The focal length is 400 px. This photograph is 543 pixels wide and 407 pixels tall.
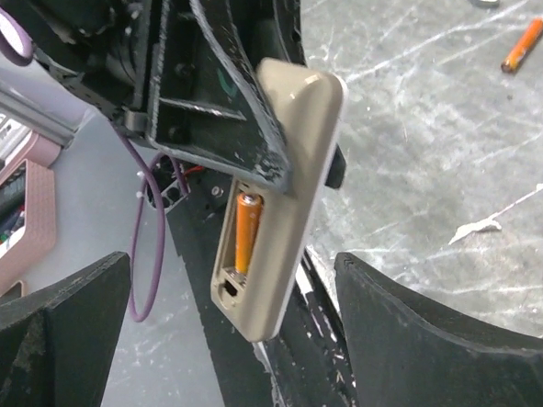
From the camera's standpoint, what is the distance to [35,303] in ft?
0.294

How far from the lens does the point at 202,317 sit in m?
0.387

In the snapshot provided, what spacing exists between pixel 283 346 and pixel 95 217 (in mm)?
363

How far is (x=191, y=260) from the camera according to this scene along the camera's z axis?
1.394 feet

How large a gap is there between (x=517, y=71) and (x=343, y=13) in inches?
7.98

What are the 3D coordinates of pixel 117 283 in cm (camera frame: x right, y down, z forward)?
(-5.1, 2.7, 12.9)

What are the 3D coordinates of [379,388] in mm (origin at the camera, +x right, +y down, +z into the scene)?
(26, 45, 99)

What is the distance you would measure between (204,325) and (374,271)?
299 mm

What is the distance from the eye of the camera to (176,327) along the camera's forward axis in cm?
40.2

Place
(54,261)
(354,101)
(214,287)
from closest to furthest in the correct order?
(214,287), (354,101), (54,261)

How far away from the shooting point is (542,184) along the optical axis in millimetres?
284

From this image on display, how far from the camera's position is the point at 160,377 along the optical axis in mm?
390

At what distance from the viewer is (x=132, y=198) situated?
527 millimetres

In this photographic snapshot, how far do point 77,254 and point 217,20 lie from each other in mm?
485

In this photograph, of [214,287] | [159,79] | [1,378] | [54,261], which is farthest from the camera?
[54,261]

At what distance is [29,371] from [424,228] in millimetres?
291

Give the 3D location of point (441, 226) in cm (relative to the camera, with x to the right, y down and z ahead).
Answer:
(12.8, 1.7, 30.8)

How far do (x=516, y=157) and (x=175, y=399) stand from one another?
354 millimetres

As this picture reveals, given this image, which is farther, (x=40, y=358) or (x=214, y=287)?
(x=214, y=287)

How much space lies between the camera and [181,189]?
1.550 ft

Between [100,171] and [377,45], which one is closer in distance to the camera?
[377,45]

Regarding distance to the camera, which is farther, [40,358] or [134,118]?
[134,118]

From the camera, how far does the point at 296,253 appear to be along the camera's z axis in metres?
0.181
